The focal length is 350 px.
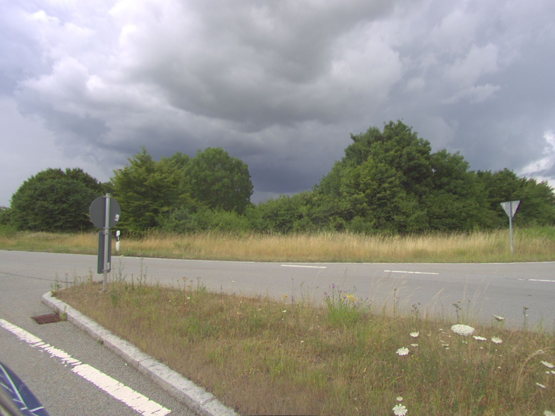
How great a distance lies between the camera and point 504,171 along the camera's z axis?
107 ft

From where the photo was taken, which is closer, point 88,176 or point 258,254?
point 258,254

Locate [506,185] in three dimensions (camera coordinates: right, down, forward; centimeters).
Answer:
(2119, -201, 3161)

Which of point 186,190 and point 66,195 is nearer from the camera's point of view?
point 186,190

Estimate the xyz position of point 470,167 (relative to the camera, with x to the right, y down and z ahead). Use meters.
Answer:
(15.80, -3.22, 28.07)

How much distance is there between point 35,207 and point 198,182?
721 inches

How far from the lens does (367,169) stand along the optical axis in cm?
2665

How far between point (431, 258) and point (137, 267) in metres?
11.3

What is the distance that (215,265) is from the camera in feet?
37.6

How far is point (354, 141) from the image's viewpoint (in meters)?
32.7

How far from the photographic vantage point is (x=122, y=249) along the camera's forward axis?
52.6 ft

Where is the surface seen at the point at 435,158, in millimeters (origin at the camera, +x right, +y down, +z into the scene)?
(13371, -4062, 29002)

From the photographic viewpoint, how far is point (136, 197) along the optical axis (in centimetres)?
2408

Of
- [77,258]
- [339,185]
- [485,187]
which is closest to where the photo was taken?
[77,258]

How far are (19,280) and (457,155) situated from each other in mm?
31449

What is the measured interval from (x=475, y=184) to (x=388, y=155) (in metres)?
7.87

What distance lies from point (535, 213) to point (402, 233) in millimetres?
15653

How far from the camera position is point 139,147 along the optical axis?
24.9 m

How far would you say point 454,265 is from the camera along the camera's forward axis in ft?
36.5

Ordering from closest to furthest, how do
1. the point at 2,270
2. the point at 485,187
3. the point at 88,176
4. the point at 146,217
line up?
the point at 2,270
the point at 146,217
the point at 485,187
the point at 88,176

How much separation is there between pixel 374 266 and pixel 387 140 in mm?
21129

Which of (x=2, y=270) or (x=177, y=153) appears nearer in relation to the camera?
(x=2, y=270)

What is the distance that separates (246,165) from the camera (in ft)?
106
